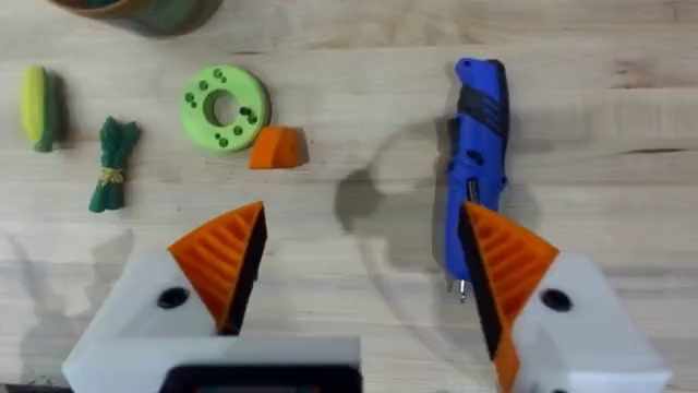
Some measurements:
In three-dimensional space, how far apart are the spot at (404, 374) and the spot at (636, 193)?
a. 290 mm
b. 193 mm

a. 290 mm

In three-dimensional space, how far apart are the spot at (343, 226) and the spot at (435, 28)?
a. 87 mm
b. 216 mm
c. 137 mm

b. 216 mm

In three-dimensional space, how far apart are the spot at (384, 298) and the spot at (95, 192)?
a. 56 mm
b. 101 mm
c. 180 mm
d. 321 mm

d. 321 mm

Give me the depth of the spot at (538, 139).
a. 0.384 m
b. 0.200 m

a. 0.384 m

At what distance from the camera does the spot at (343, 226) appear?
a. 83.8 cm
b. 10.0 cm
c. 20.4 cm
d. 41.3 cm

d. 41.3 cm

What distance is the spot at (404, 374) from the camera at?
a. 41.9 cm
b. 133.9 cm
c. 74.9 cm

a. 41.9 cm

